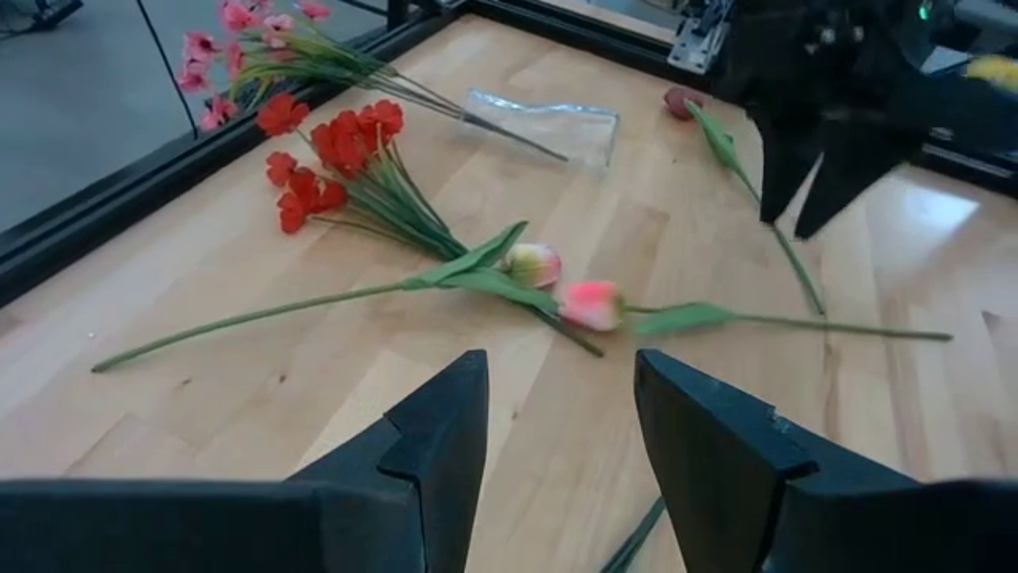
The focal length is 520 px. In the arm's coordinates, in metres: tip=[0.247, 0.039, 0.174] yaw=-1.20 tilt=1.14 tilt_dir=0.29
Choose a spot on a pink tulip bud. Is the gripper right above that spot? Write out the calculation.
Pink tulip bud: pixel (532, 263)
Going straight down, the gripper lands: below the image
Error right in the image ~ 0.029 m
Error up in the image ~ 0.205 m
Image right, in the arm's axes = (cos(yaw), sin(yaw)) = (cos(-1.20), sin(-1.20)) = (0.362, -0.932)
Image up, in the arm's axes = (-sin(yaw), cos(yaw)) = (0.932, 0.362)
Move = error right * image right + error up * image up = 0.029 * (0.362, -0.932) + 0.205 * (0.932, 0.362) = (0.202, 0.047) m
Goal = tip + move = (0.247, 0.039) + (0.202, 0.047) = (0.449, 0.086) m
Distance to move = sqrt(0.202**2 + 0.047**2) = 0.207 m
Lined up (within 0.02 m)? 0.207 >= 0.02, so no
